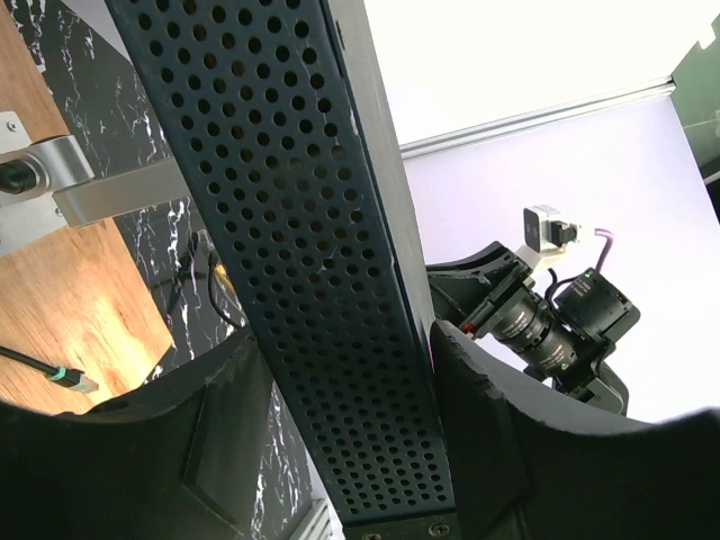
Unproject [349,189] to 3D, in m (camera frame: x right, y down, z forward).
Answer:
(-0.003, -0.019, 0.098)

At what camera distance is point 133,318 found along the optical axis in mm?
457

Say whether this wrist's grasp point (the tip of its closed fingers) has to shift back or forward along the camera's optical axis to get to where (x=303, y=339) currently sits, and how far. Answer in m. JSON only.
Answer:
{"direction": "back", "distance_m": 0.033}

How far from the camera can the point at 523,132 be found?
1005mm

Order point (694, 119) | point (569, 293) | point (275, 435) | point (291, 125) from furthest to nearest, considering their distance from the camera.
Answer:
point (694, 119), point (275, 435), point (569, 293), point (291, 125)

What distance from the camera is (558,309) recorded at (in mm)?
456

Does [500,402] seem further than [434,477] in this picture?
No

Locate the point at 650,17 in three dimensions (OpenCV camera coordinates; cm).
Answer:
(49.7, -44.1, 74.7)

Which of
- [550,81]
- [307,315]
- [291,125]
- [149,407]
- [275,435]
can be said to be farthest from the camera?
[550,81]

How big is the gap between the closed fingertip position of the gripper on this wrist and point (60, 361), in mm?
325

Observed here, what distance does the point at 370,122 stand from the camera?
108mm

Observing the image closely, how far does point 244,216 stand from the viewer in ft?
0.338

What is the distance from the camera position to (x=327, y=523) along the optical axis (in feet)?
3.085

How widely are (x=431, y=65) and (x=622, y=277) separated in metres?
0.610

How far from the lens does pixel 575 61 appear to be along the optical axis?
2.742 feet

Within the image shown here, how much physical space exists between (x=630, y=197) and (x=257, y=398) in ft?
3.511

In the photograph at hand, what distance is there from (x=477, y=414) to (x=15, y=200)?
0.378m

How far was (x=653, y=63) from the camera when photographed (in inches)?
35.35

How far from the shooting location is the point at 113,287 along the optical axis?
437 millimetres

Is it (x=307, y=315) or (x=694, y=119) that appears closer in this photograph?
(x=307, y=315)

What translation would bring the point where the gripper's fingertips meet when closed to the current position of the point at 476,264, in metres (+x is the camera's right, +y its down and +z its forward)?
(0.120, -0.029, 0.303)

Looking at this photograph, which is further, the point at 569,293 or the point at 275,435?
the point at 275,435

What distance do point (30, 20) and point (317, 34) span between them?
50.9 centimetres

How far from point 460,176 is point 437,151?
0.262 ft

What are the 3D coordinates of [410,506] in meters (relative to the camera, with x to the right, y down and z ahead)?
(0.016, 0.077, 0.145)

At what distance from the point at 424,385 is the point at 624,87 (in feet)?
3.698

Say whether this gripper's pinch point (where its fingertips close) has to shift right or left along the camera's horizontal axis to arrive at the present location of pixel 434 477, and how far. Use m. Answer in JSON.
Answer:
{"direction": "right", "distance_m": 0.025}
